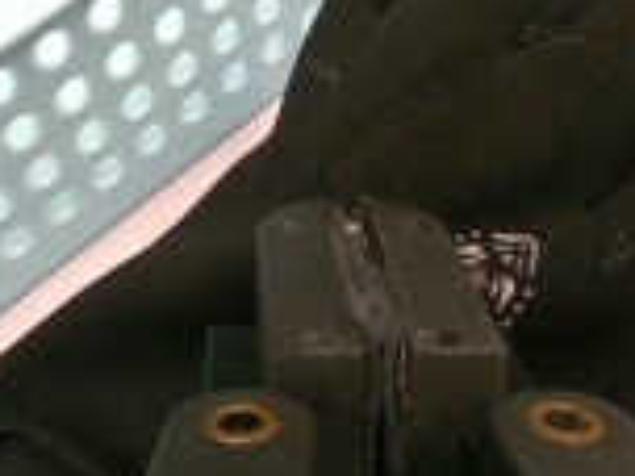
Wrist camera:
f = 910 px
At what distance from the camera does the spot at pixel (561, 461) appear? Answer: 0.066 m
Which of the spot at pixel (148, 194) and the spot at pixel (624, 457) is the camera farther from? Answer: the spot at pixel (148, 194)
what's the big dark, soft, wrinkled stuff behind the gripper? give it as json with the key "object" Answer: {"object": "dark cloth"}
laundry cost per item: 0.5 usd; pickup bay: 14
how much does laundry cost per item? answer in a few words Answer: 0.5 usd per item
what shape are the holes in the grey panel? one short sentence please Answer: the holes are round.
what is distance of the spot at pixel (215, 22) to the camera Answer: 0.231 m
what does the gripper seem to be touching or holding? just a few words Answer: some dark fabric
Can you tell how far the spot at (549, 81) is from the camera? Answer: 0.121 m
